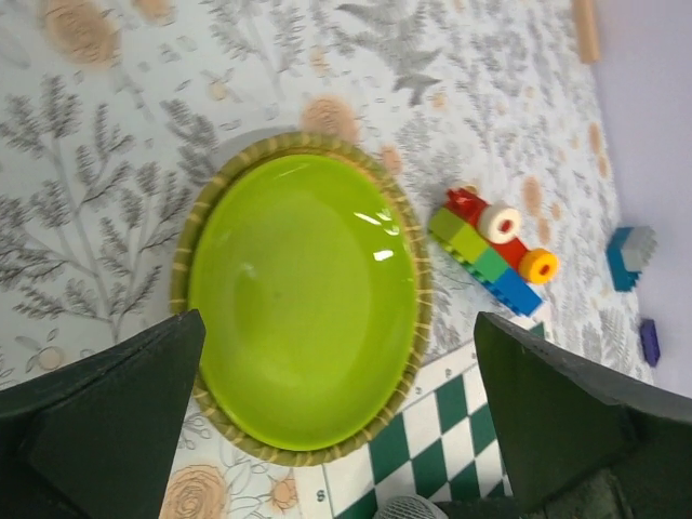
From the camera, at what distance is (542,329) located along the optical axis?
46.6 centimetres

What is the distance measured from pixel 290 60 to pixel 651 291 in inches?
25.37

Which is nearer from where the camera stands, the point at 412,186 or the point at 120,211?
the point at 120,211

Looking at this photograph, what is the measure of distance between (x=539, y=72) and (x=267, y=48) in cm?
34.8

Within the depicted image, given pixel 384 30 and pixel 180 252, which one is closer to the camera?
pixel 180 252

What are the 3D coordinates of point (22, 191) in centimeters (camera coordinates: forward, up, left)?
(18.0, 2.6, 12.7)

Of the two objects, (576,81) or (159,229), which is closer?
(159,229)

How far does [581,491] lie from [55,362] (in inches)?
7.43

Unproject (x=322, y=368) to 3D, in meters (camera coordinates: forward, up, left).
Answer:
(0.258, -0.060, 0.013)

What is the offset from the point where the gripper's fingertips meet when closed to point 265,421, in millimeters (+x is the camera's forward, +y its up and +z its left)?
(74, -58, 36)

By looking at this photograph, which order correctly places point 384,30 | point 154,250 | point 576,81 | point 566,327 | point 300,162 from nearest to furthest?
point 154,250 < point 300,162 < point 384,30 < point 566,327 < point 576,81

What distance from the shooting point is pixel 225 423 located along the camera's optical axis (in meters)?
0.206

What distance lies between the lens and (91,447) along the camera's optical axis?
84 millimetres

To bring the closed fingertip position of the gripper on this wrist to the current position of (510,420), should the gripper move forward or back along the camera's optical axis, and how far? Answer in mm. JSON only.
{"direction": "back", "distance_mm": 31}

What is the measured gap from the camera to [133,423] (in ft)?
0.328

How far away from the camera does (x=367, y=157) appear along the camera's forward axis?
0.275 m

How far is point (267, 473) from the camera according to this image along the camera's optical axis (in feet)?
0.811

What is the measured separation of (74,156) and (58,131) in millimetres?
11

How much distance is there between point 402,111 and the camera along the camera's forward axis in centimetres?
33.8

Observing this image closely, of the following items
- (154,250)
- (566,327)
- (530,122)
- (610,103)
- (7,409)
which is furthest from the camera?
(610,103)

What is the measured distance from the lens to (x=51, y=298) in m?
0.184

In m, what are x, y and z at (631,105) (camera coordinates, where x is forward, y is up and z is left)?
(0.591, 0.196, -0.365)

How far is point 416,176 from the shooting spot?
0.345 m

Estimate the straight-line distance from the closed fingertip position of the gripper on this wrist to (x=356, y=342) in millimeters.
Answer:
131

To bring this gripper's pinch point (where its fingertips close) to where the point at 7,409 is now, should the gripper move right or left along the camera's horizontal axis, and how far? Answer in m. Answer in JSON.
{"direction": "left", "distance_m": 0.049}

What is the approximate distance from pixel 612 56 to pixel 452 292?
0.433 metres

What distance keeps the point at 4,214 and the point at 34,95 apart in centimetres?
5.0
